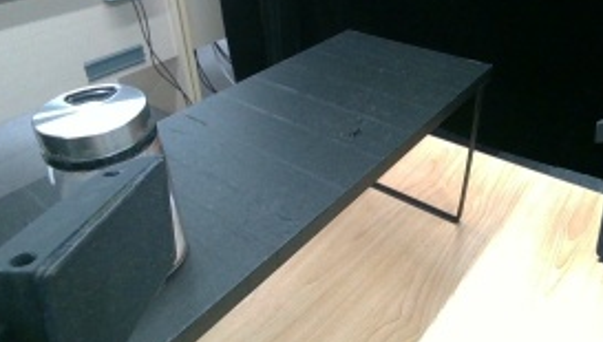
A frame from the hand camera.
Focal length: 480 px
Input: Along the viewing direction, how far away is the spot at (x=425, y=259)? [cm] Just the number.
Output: 59.4
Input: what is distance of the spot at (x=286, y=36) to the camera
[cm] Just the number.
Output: 178.6
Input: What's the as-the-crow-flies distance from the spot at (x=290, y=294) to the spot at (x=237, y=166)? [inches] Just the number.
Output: 9.1
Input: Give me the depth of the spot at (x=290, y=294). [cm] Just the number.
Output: 56.9
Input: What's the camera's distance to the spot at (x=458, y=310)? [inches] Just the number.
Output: 20.8
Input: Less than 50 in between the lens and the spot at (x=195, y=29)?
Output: Nope
